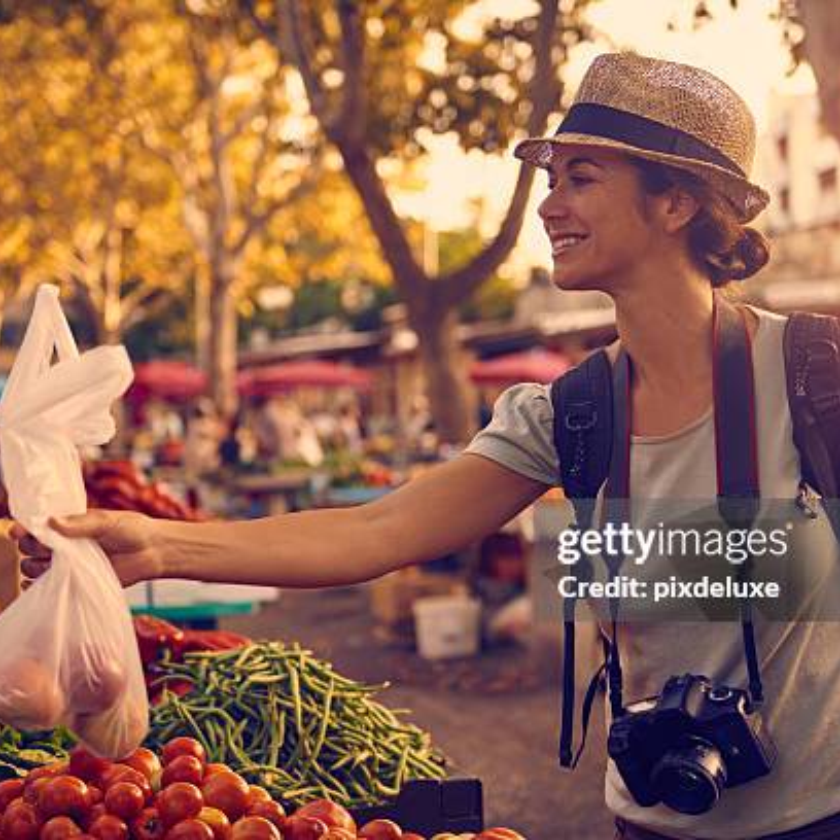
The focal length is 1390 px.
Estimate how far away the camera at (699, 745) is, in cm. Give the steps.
Endpoints: (624, 785), (753, 706)
Actual size: about 25.3 cm
Size in pixels = sqrt((753 - 624)^2 + (785 - 706)^2) = 151 px
Depth = focal length * actual size / size in pixels = 1390 * 25.3 / 151 = 232.9 cm
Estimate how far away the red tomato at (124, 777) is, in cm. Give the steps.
Endpoints: (103, 779), (151, 785)
Actual size: about 10.9 cm
Size in pixels = sqrt((151 - 103)^2 + (785 - 779)^2) = 48 px
Depth = focal length * actual size / size in pixels = 1390 * 10.9 / 48 = 315.6 cm
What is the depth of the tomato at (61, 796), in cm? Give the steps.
Endpoints: (38, 796), (91, 796)
Actual size: about 11.6 cm
Size in pixels = 91 - 38 = 53 px
Depth = focal length * actual size / size in pixels = 1390 * 11.6 / 53 = 304.2 cm
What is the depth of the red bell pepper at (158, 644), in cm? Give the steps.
Endpoints: (146, 614), (147, 668)
Actual size: about 18.5 cm
Size in pixels = sqrt((147 - 146)^2 + (668 - 614)^2) = 54 px
Depth = focal length * actual size / size in pixels = 1390 * 18.5 / 54 = 476.2 cm
